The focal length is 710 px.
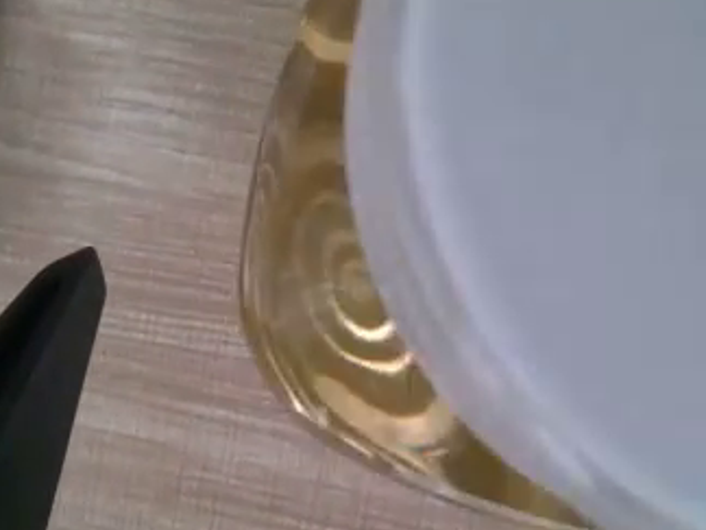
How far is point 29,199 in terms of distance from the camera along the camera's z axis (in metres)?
0.185

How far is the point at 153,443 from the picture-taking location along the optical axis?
178mm

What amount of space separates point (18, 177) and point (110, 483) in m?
0.084

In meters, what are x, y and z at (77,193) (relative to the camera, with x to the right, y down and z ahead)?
(-0.072, -0.019, 0.184)

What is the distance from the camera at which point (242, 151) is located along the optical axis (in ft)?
0.601

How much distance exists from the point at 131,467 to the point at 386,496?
6.6cm

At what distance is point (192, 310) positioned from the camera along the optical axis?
180 mm

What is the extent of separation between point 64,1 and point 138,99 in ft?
0.111

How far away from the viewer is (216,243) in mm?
181

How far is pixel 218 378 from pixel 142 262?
36mm

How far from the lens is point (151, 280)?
0.596 feet

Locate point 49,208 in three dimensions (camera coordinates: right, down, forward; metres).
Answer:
(-0.080, -0.015, 0.184)

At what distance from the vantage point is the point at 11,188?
0.185 meters

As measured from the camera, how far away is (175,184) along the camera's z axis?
183mm

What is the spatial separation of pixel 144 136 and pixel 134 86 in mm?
14

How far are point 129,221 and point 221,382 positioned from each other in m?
0.048

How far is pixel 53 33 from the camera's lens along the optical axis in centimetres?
18.8

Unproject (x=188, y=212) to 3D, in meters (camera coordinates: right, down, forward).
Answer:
(-0.043, -0.013, 0.182)
